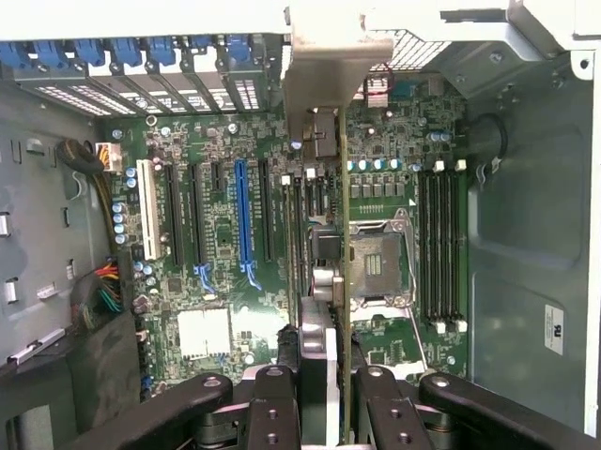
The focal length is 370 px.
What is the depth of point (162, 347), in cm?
33.9
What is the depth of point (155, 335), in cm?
33.8
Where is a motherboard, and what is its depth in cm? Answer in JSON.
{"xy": [220, 202], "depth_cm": 33.0}
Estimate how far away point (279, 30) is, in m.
0.177
